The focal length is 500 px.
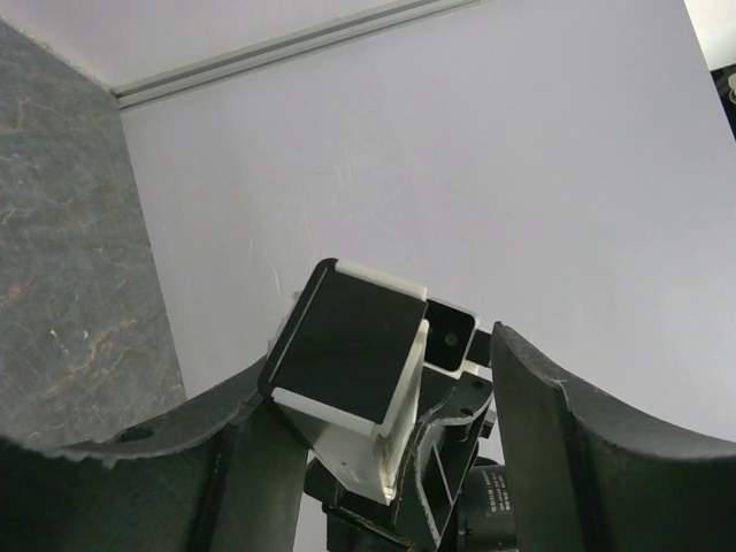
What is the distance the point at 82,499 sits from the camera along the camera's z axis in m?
0.048

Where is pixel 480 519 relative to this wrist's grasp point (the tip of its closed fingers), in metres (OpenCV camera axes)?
(0.062, 0.139, 0.167)

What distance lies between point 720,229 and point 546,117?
32.5 cm

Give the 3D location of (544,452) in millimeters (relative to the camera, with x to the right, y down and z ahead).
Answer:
(33, 33, 90)

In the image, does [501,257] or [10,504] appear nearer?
[10,504]

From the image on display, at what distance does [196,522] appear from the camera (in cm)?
6.5

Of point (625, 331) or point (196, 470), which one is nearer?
point (196, 470)

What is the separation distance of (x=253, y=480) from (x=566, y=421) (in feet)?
0.177

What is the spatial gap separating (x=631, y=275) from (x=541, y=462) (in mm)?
751

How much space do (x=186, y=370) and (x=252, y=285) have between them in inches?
6.47

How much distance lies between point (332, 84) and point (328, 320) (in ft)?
2.625

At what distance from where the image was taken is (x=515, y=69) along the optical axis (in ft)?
2.594

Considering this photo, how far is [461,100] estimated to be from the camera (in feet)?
2.623

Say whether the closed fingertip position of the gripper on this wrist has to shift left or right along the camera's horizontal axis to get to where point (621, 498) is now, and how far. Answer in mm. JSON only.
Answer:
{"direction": "right", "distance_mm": 19}

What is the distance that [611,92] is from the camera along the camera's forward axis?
76.7cm

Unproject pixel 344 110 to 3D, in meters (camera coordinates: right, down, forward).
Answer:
(-0.037, -0.273, 0.824)

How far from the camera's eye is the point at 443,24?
813mm

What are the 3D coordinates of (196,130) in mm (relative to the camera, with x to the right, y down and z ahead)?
(-285, -244, 854)

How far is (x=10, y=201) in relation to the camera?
21.75 inches

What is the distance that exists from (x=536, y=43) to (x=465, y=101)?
0.504 feet

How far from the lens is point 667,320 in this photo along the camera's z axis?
2.383 ft

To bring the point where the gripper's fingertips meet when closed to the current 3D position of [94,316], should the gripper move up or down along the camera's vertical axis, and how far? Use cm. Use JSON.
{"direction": "down", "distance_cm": 3.0}

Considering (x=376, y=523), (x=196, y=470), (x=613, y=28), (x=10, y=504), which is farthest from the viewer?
(x=613, y=28)

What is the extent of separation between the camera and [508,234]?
0.771 metres

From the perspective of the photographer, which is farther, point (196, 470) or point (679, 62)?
point (679, 62)

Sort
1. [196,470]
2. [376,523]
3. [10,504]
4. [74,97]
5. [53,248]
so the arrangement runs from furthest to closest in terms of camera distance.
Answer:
[74,97], [53,248], [376,523], [196,470], [10,504]

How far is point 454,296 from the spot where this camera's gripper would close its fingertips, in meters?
0.639
